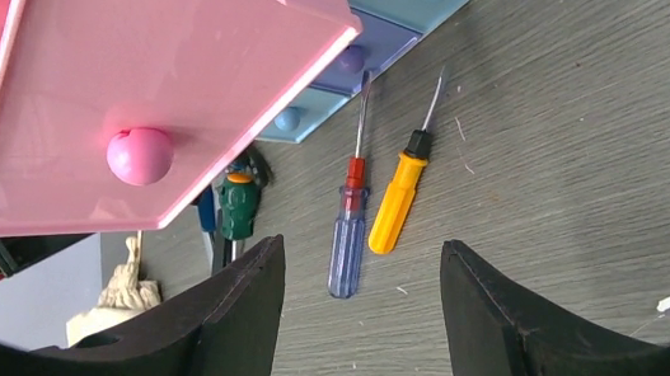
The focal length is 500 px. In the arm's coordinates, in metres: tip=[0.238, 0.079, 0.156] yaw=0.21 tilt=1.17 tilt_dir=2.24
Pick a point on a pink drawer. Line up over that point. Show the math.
Pink drawer: pixel (178, 18)
Spot straight below the gripper: (577, 243)
Gap right in the image ≈ 0.001 m
Gap up in the image ≈ 0.053 m
Image right, in the arm's axes = (cos(yaw), sin(yaw)) = (cos(0.21), sin(0.21)) = (0.978, 0.208)
Image up, in the arm's axes = (-sin(yaw), cos(yaw)) = (-0.208, 0.978)
Move = gap right × image right + gap up × image up = 0.001 × (0.978, 0.208) + 0.053 × (-0.208, 0.978) = (-0.010, 0.052) m
New position = tip + move = (0.238, 0.079) + (-0.010, 0.052) = (0.228, 0.131) m
Length of the move = √((-0.010)² + 0.052²) = 0.053 m
Lined up before moving (within 0.02 m)? 0.053 ≥ 0.02, so no
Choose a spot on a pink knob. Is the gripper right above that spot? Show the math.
Pink knob: pixel (139, 151)
Spot straight below the gripper: (577, 243)
Gap right in the image ≈ -0.043 m
Gap up in the image ≈ 0.029 m
Image right, in the arm's axes = (cos(yaw), sin(yaw)) = (cos(0.21), sin(0.21)) = (0.978, 0.208)
Image up, in the arm's axes = (-sin(yaw), cos(yaw)) = (-0.208, 0.978)
Move = gap right × image right + gap up × image up = -0.043 × (0.978, 0.208) + 0.029 × (-0.208, 0.978) = (-0.048, 0.019) m
New position = tip + move = (0.238, 0.079) + (-0.048, 0.019) = (0.190, 0.098) m
Length of the move = √((-0.048)² + 0.019²) = 0.052 m
Lined up (within 0.02 m)? 0.052 ≥ 0.02, so no
